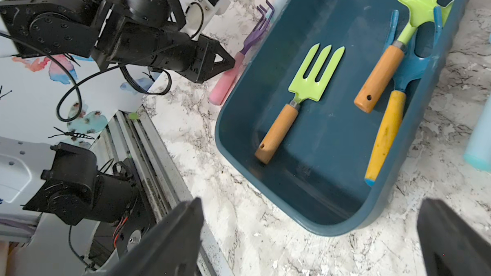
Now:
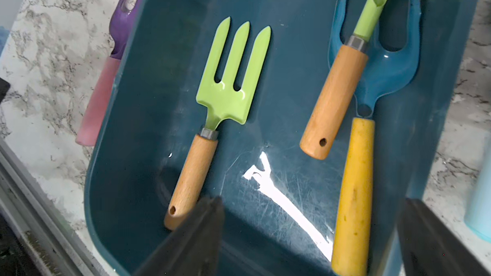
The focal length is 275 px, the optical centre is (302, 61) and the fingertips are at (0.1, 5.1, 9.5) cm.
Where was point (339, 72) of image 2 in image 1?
[384, 59]
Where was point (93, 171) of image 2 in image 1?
[221, 116]
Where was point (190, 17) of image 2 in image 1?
[296, 40]
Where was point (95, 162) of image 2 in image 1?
[223, 111]
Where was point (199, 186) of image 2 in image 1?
[282, 134]
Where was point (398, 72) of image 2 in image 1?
[423, 68]
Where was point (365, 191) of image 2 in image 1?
[393, 131]
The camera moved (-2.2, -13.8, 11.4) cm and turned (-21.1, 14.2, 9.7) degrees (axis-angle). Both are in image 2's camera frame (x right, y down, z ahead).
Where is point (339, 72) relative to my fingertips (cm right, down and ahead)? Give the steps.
Same point in image 1: (384, 59)
Lens distortion: small
With the camera's turn undone = (384, 59) rotated by (21.1, -14.2, -9.7) degrees = (306, -54)
Parallax in y = -54 - 72 = -126 px
Pixels from centre = -54 - 61 = -115 px
Depth = (focal length · move down - pixels from centre · move ahead) / parallax = (275 · (-13.8) - (-115) · 11.4) / (-126) = (-3795 - (-1311)) / (-126) = -2484 / (-126) = 19.7 cm
Right of the camera = (x - centre x) · depth / focal length = (339 - 302) · 19.7 / 275 = 2.7 cm
Down from the camera = (y - centre y) · depth / focal length = (72 - 61) · 19.7 / 275 = 0.8 cm
From the fingertips = (right, down, depth) - fingertips = (2.7, 0.8, 19.7) - (0.1, 5.1, 9.5) = (2.6, -4.3, 10.2) cm
Between the fingers? no
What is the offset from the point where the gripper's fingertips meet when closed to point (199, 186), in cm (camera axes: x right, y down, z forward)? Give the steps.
Same point in image 1: (282, 134)
Lens distortion: small
With the camera's turn undone = (282, 134) rotated by (21.1, -14.2, -9.7) degrees = (216, 40)
Parallax in y = 40 - 186 = -146 px
Pixels from centre = 40 - 61 = -21 px
Depth = (focal length · move down - pixels from centre · move ahead) / parallax = (275 · (-13.8) - (-21) · 11.4) / (-146) = (-3795 - (-239.4)) / (-146) = -3555.6 / (-146) = 24.4 cm
Right of the camera ≈ -9.2 cm
Down from the camera ≈ 10.3 cm
From the fingertips = (right, down, depth) - fingertips = (-9.2, 10.3, 24.4) - (0.1, 5.1, 9.5) = (-9.3, 5.2, 14.9) cm
Between the fingers? no
